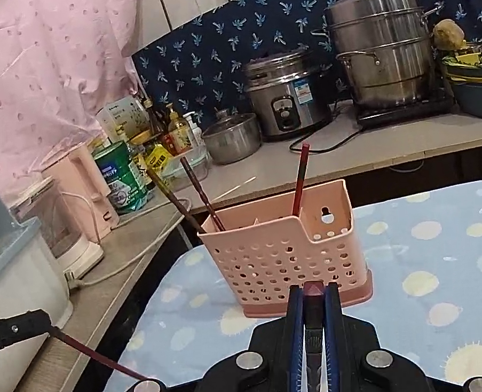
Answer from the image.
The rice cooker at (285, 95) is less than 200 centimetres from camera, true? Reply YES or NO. YES
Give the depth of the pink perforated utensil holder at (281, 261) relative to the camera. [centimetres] around 38.9 centimetres
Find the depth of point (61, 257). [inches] around 26.6 inches
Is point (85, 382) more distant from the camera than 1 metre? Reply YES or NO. NO
